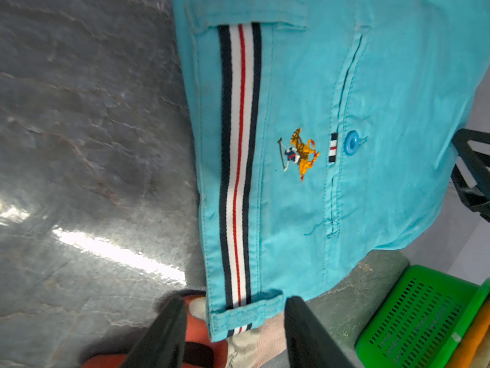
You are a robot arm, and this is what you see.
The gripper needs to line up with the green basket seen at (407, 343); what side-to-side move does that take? right 27.3 cm
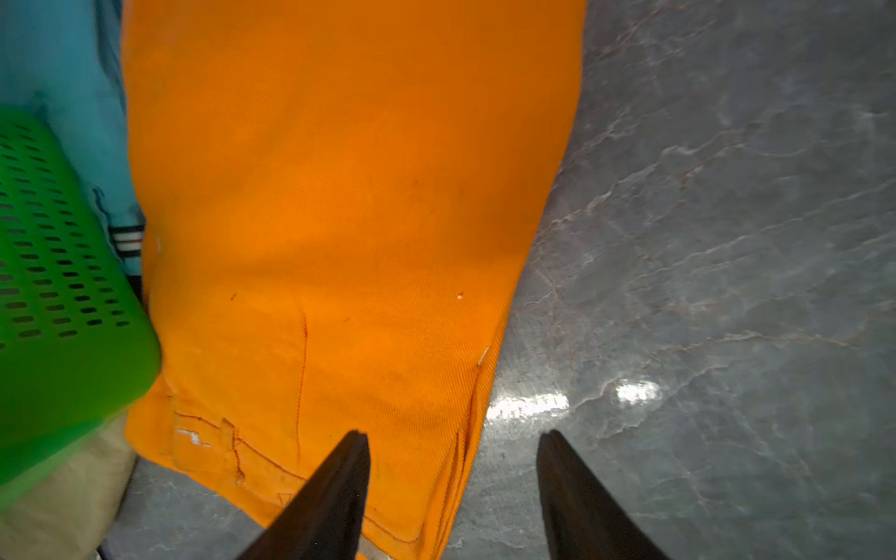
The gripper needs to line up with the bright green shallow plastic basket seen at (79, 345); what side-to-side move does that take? left 19.6 cm
